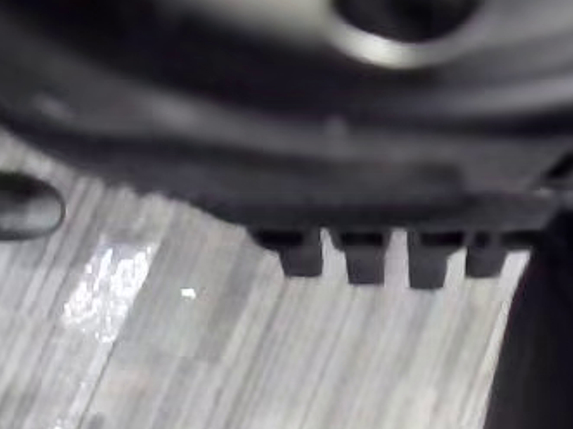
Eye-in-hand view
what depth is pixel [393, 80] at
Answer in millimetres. approximately 46 mm
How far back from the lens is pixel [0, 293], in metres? approximately 0.598 m
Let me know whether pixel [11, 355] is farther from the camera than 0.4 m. yep
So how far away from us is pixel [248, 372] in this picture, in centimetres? approximately 67.0 cm
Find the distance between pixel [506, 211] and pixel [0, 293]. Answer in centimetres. approximately 62.7 cm
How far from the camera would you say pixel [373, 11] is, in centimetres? approximately 4.4 cm
